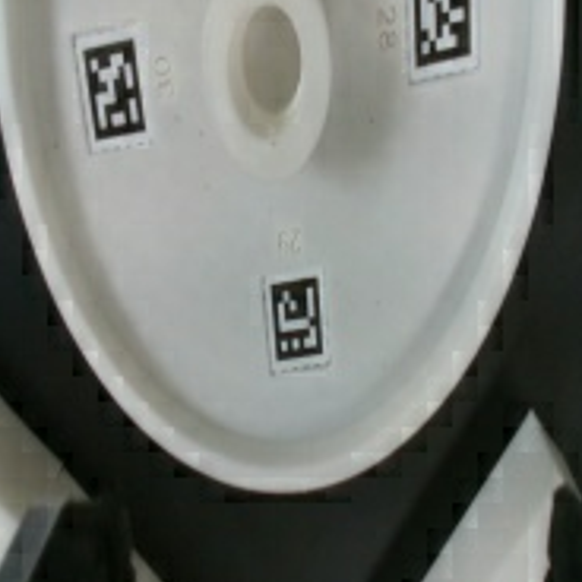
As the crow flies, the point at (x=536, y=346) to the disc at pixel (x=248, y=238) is 125 mm.
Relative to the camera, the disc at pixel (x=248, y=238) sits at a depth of 206 mm.
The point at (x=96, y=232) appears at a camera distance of 209 mm.
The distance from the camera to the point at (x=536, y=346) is 212 mm.
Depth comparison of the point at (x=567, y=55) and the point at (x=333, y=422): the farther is the point at (x=333, y=422).
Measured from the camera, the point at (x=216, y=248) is 208 mm away.
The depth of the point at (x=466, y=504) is 228 mm.
